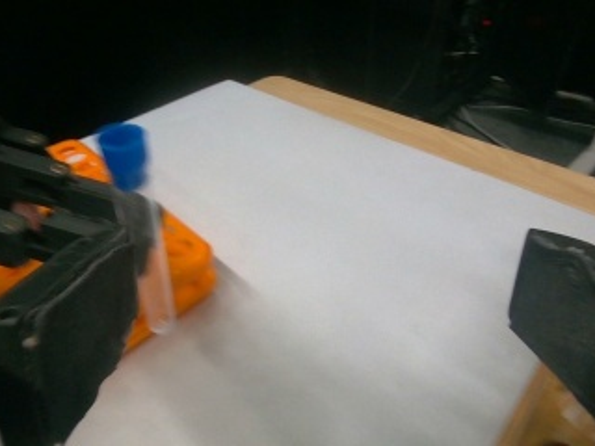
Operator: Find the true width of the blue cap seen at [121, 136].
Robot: 0.5 inches
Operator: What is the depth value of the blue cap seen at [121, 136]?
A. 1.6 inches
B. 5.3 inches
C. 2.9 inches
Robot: B
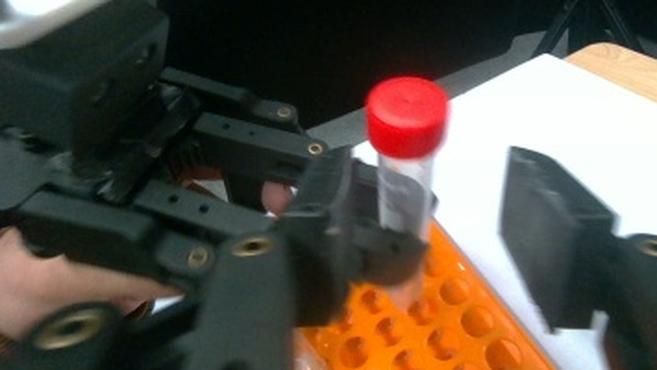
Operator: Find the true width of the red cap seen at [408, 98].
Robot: 0.8 inches
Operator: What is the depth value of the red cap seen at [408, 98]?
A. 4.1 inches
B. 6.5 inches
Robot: A
